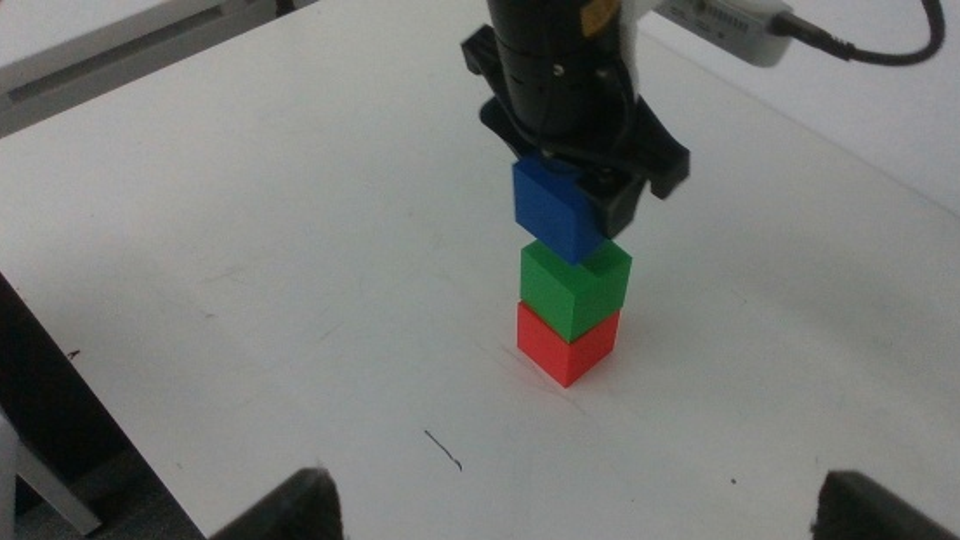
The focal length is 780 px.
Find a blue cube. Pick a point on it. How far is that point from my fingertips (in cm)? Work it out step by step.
Where the fingertips would meet: at (582, 520), depth: about 11.9 cm
Blue cube: at (556, 216), depth: about 41.4 cm
Ahead = object depth - fingertip depth = 41.4 - 11.9 = 29.5 cm
Right of the fingertips: about 0.3 cm
Down from the fingertips: about -8.2 cm
Straight-line distance = sqrt(ahead^2 + right^2 + down^2) = sqrt(29.5^2 + 0.3^2 + (-8.2)^2) = 30.6 cm
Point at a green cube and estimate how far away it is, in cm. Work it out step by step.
Pixel: (575, 294)
Edge pixels: (521, 291), (625, 291)
Size in pixels = 625 - 521 = 104 px
True size: about 6.7 cm
Depth = focal length * true size / size in pixels = 780 * 6.7 / 104 = 50.2 cm
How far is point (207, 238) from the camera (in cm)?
61.4
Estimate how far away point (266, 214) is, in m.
0.631
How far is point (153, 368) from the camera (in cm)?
54.2
